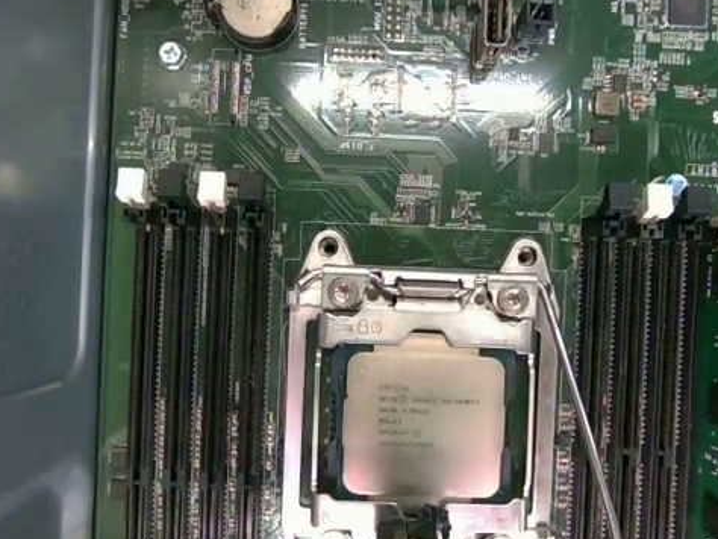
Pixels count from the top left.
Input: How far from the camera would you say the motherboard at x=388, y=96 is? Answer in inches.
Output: 7 inches
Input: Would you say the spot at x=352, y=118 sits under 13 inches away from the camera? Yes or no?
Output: yes
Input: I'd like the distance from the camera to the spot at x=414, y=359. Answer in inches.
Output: 6 inches
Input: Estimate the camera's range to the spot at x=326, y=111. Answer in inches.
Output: 7 inches
